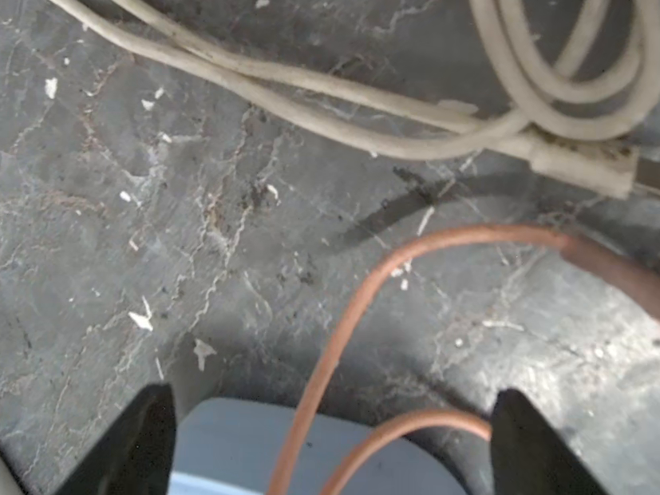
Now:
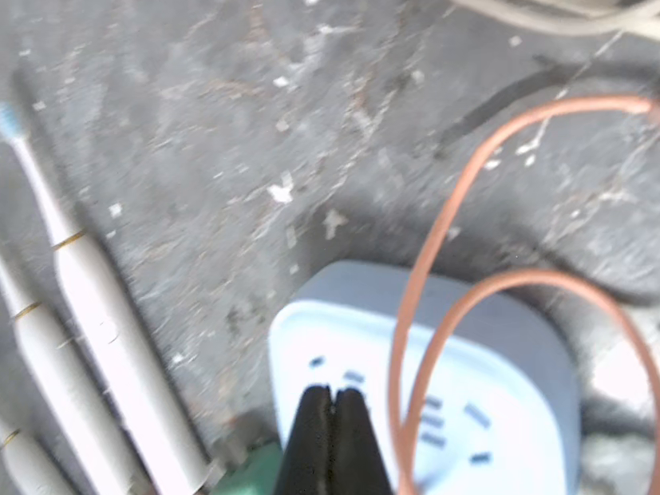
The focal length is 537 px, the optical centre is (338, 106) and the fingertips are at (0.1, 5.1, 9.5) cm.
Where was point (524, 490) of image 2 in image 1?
out of view
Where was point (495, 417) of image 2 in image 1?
out of view
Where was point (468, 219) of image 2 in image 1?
[348, 352]
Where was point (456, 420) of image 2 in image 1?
out of view
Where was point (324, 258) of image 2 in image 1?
[198, 392]
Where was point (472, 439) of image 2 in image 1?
out of view
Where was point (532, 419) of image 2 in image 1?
out of view
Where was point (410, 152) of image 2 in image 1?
[276, 275]
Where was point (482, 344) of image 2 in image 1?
out of view
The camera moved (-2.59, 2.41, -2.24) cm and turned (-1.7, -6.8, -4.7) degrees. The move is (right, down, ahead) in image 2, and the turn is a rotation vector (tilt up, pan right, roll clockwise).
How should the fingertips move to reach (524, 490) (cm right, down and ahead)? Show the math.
Match in image 1: out of view, so can't triangulate
Depth ≈ 14.3 cm
Right of the camera ≈ 5.0 cm
Down from the camera ≈ 9.6 cm
From the fingertips = (right, down, depth) - fingertips = (5.0, 9.6, 14.3) - (0.1, 5.1, 9.5) = (4.9, 4.5, 4.8) cm
Between the fingers? no
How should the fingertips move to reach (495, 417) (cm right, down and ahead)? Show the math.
Match in image 1: out of view, so can't triangulate
Depth ≈ 14.2 cm
Right of the camera ≈ 4.2 cm
Down from the camera ≈ 7.7 cm
From the fingertips = (right, down, depth) - fingertips = (4.2, 7.7, 14.2) - (0.1, 5.1, 9.5) = (4.1, 2.6, 4.7) cm
Between the fingers? no
